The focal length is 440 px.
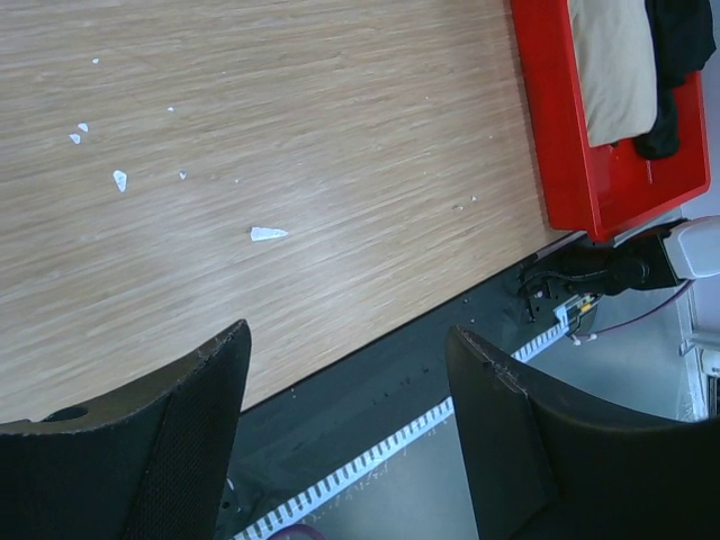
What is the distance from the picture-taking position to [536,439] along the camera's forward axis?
76 millimetres

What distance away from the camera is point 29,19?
31.2 centimetres

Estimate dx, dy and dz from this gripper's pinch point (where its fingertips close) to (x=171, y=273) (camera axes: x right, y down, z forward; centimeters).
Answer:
(-15.5, -1.7, 21.8)

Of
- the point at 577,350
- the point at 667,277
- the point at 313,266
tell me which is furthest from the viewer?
the point at 577,350

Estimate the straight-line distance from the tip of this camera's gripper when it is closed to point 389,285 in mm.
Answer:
328

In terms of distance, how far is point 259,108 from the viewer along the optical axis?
39.5 cm

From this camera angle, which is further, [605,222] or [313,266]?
[605,222]

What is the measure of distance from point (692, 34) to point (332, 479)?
72.6 centimetres

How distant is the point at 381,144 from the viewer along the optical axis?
460 mm

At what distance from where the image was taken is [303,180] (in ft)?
1.378

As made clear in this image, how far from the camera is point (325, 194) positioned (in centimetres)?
43.2

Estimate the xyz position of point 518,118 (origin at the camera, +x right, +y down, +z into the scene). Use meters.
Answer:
(0.199, -0.195, 0.557)

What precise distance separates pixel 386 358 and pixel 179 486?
399 millimetres

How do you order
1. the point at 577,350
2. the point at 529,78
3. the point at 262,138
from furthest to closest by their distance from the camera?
the point at 577,350 → the point at 529,78 → the point at 262,138

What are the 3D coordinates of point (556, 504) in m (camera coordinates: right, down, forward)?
(0.031, 0.037, 0.070)

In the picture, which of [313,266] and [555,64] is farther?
[555,64]

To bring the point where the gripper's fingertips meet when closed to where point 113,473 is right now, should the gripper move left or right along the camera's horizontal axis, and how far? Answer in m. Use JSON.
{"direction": "left", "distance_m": 0.032}

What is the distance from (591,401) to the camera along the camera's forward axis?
0.080 meters

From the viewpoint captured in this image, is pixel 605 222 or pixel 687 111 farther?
pixel 687 111

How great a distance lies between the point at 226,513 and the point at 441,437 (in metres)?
0.249

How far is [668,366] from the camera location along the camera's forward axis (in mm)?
758

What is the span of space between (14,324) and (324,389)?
0.857 feet

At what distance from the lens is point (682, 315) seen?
77.4 cm

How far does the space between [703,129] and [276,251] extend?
2.137ft

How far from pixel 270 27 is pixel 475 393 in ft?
1.296

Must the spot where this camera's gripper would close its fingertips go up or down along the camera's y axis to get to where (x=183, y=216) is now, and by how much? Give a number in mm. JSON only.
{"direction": "up", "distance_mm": 65}

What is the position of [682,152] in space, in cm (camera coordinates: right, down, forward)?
(48.5, -18.1, 65.9)
